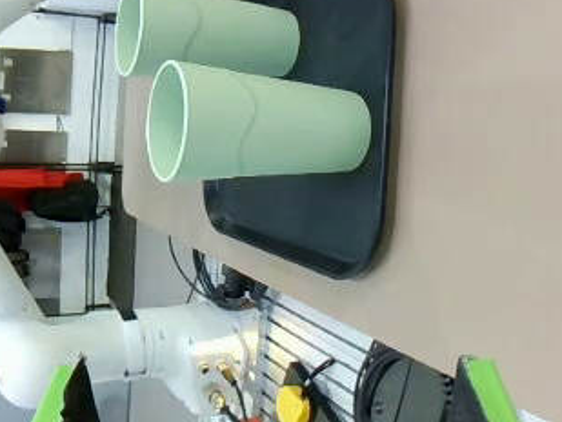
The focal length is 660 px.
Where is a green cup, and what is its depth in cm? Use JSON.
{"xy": [220, 122], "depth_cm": 44.1}
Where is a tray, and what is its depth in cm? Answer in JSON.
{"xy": [317, 221], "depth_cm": 58.2}
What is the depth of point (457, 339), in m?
0.422
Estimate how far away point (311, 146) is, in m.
0.488
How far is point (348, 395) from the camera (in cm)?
78.4
